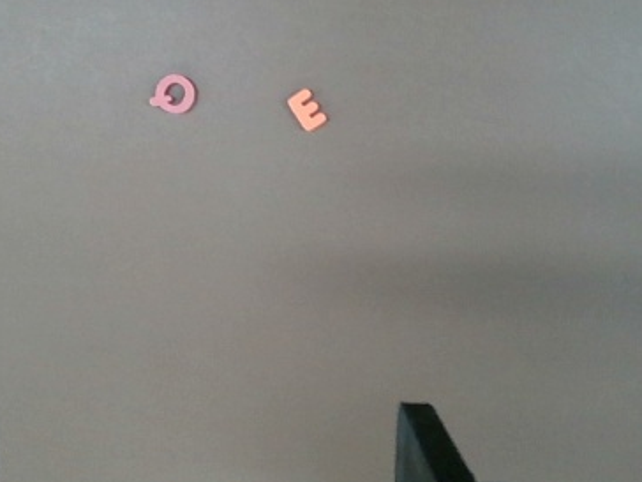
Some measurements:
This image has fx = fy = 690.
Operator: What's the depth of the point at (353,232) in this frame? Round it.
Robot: 59 centimeters.
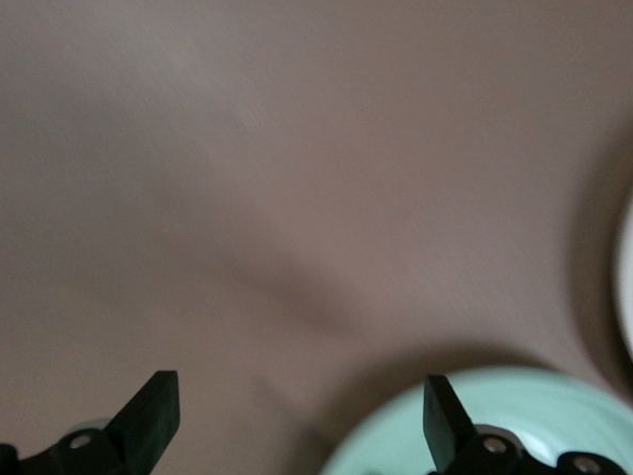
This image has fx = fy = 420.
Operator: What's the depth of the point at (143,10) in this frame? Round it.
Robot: 21 centimeters.
